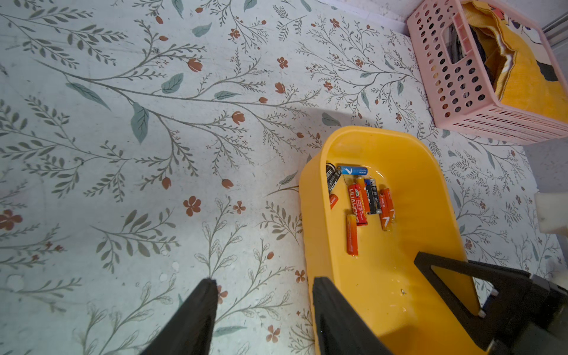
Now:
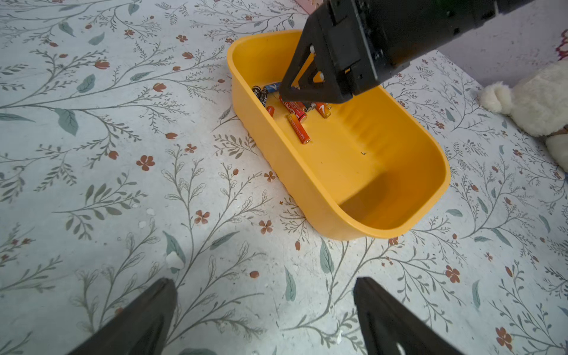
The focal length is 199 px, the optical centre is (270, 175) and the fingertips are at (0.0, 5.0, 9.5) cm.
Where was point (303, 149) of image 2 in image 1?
[344, 261]
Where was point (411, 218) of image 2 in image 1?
out of view
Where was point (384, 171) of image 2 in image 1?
[414, 323]
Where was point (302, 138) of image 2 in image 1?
[349, 248]
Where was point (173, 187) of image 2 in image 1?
[206, 246]
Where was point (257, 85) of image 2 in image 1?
[333, 159]
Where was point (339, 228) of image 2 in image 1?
out of view
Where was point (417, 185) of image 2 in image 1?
out of view
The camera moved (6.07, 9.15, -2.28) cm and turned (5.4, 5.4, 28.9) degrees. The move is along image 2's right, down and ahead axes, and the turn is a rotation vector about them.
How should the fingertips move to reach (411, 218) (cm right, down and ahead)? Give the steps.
Same point in image 1: out of view, so can't triangulate
Depth: about 15.8 cm
Right of the camera: about 11.3 cm
Down from the camera: about 3.2 cm
From the fingertips = (right, down, depth) - fingertips = (11.3, 3.2, 15.8) - (0.0, 5.0, 9.5) = (11.3, -1.8, 6.3) cm
Would closing now pinch that exact spot? no
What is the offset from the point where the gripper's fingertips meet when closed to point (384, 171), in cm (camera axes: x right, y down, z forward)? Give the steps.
Same point in image 1: (414, 323)
Lens distortion: small, but non-square pixels can throw off triangulation
Depth: about 25.3 cm
Right of the camera = (x - centre x) * depth / focal length = (384 - 270) * 25.3 / 199 = 14.5 cm
Down from the camera = (y - centre y) * depth / focal length = (171 - 175) * 25.3 / 199 = -0.5 cm
From the fingertips = (right, down, depth) - fingertips = (14.5, -0.5, 25.3) - (0.0, 5.0, 9.5) = (14.5, -5.5, 15.8) cm
Would closing now pinch that exact spot? no
